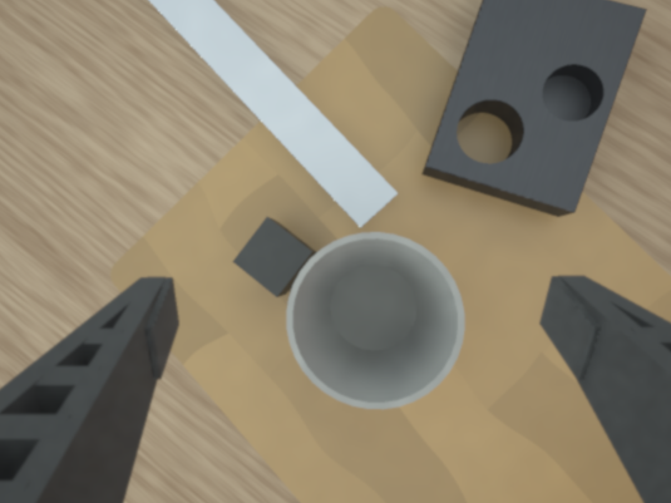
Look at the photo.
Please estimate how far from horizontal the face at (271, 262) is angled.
0°.
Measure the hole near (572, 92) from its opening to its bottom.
17 mm.
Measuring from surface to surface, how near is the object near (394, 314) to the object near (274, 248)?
13 mm.
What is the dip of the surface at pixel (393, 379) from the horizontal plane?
81°.
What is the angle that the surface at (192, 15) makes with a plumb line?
90°.
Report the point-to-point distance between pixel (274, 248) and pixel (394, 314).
83 mm.
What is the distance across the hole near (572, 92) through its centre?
31 mm.
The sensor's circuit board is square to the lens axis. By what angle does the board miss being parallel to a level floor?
4°.
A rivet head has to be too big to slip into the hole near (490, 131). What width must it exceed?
35 mm.
